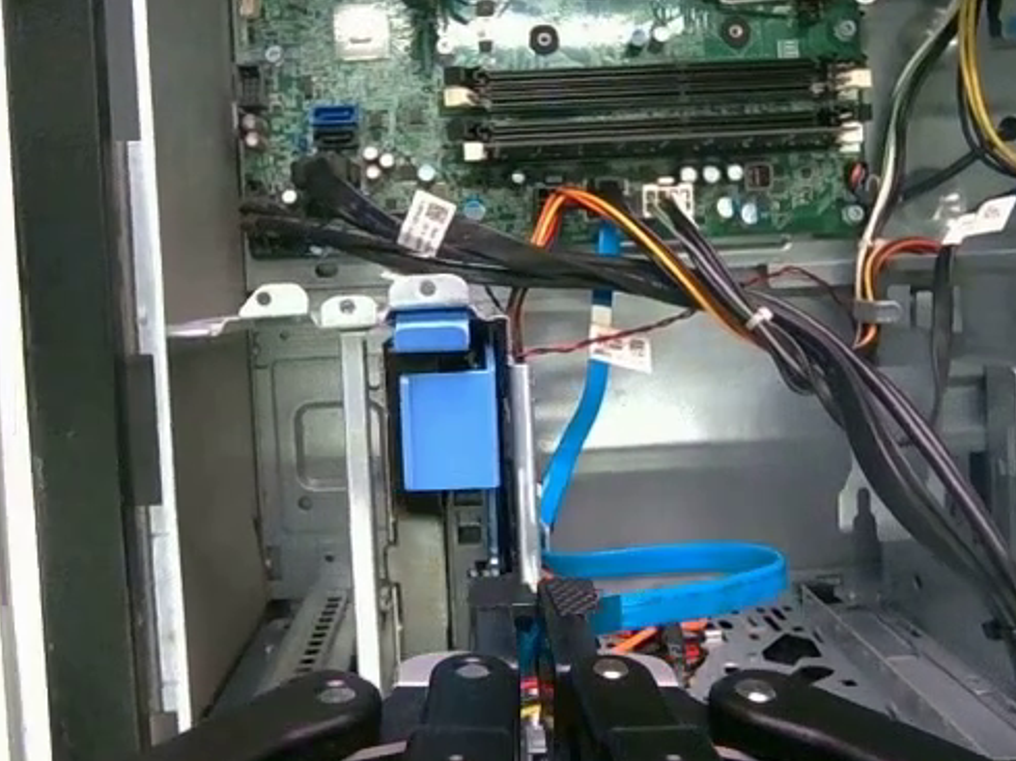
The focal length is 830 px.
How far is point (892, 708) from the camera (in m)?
0.25
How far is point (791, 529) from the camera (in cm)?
34.2
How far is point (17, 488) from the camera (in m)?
0.17
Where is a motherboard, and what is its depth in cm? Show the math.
Pixel: (486, 11)
Edges: (235, 15), (859, 15)
Size in the image = 859 - 235 = 624 px
Physical size ≈ 24.3 cm
Distance = focal length × physical size / size in the image = 830 × 24.3 / 624 = 32.3 cm
